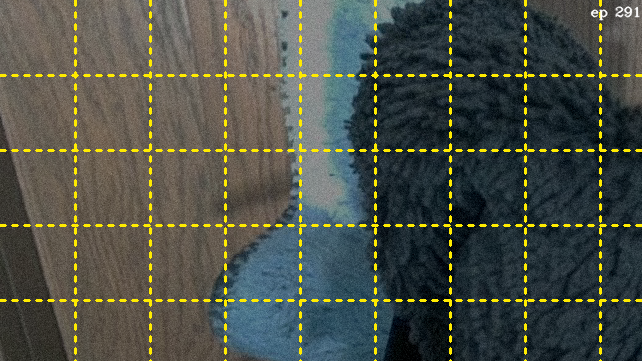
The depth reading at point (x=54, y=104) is 533 mm.
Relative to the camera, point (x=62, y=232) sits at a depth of 560 mm.
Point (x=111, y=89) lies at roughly 524 mm from the camera.
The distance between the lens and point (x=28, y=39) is 525 mm.
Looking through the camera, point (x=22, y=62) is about 530 mm away.
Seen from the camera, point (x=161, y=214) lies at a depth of 542 mm.
